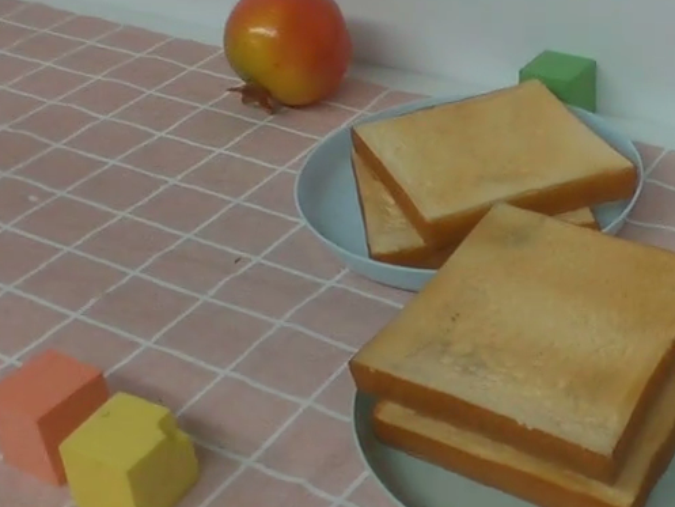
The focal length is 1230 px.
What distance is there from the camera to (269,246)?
2.171ft

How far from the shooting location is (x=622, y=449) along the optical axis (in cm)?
45.6

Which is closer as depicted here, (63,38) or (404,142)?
(404,142)

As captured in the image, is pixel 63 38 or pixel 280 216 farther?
pixel 63 38

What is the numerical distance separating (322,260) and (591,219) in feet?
0.462

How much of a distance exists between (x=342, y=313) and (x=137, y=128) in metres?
0.262

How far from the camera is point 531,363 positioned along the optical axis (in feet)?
1.590

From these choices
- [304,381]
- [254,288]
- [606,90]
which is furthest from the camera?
[606,90]

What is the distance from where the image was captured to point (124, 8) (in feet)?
3.181

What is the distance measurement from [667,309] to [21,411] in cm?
26.6

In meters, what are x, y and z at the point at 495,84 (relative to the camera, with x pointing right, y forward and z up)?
(0.101, 0.788, 0.109)

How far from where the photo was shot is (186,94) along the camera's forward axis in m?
0.835

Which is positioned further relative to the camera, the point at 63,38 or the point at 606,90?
the point at 63,38

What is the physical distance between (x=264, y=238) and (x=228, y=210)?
4.1 centimetres

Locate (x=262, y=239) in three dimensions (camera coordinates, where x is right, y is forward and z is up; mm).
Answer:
(-40, 671, 7)

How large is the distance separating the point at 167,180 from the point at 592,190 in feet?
0.846

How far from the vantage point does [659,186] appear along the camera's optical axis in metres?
0.671

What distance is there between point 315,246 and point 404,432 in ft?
0.581

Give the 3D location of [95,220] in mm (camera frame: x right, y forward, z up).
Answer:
(-135, 711, 19)

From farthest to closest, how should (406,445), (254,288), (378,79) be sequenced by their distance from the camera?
(378,79) → (254,288) → (406,445)

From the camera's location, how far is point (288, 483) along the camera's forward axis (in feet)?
1.676

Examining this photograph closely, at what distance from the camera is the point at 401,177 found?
0.622m

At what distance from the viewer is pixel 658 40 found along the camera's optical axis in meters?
0.696
